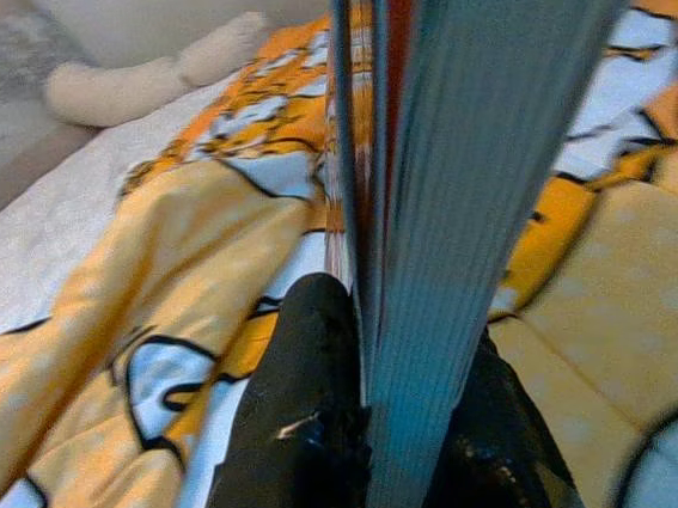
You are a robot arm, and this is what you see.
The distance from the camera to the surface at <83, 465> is 24.4 cm.
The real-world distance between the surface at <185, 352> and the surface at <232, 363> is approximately 2.8 cm.
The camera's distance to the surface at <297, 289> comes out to 8.4 cm.
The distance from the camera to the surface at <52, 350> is 28.1 cm.
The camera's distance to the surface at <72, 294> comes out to 29.2 cm.
